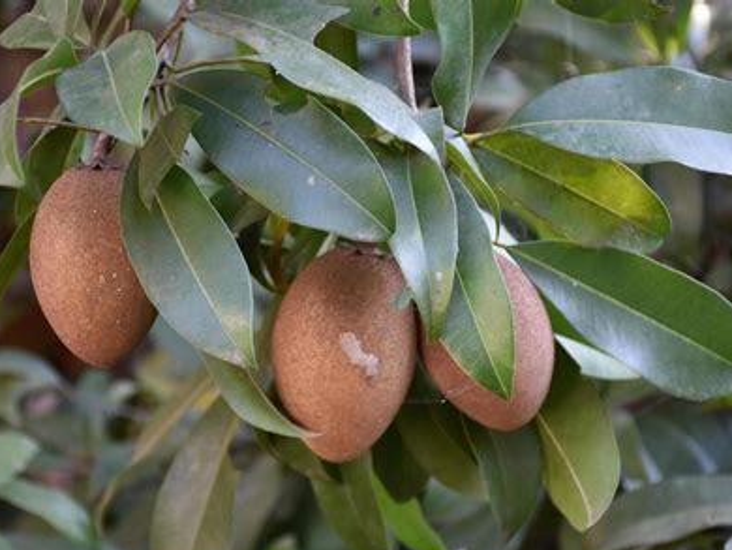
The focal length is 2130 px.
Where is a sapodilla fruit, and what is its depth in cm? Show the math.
Pixel: (344, 351)
Endpoints: (336, 462), (350, 250)
Size in pixels = sqrt((350 - 336)^2 + (462 - 250)^2) = 212 px
Actual size ≈ 7.3 cm
Distance = focal length * actual size / size in pixels = 2130 * 7.3 / 212 = 73.3 cm
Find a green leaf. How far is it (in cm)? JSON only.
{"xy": [646, 316], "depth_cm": 76.3}
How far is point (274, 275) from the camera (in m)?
0.81
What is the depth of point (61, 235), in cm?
71.5
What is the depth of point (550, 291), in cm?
77.0
